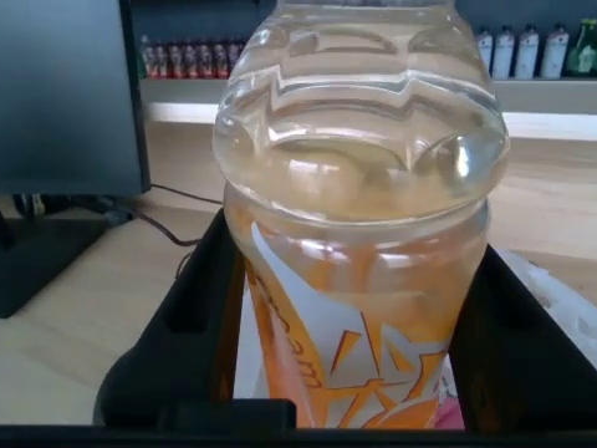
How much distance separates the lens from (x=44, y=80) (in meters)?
0.377

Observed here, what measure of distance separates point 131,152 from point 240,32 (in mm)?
1589

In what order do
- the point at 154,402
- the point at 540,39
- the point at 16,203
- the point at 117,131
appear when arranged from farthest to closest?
the point at 540,39 > the point at 16,203 > the point at 117,131 > the point at 154,402

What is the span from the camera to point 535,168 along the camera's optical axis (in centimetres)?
40.7

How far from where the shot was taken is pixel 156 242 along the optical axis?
51.5cm

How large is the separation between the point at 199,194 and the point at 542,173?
408mm

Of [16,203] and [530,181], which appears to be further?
[16,203]

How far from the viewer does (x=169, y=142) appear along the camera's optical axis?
531mm

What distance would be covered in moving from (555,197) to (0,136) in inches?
21.82

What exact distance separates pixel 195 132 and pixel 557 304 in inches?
16.54

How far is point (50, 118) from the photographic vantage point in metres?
0.386

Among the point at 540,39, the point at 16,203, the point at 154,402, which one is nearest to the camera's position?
the point at 154,402

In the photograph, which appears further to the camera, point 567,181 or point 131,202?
point 131,202

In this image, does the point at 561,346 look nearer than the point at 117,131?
Yes

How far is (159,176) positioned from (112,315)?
0.225m

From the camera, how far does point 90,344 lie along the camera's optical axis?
14.58 inches

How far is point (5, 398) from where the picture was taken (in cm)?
32.5

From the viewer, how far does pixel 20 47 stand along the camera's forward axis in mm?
374

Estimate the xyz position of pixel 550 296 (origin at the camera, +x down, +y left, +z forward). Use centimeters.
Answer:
(5.1, -17.6, 28.3)

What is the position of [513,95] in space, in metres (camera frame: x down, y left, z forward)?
(-0.107, -0.179, 0.337)

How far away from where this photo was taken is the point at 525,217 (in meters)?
0.433

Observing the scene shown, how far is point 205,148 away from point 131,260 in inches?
6.43

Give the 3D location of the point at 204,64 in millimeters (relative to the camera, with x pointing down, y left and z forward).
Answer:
(-657, 387, 1691)
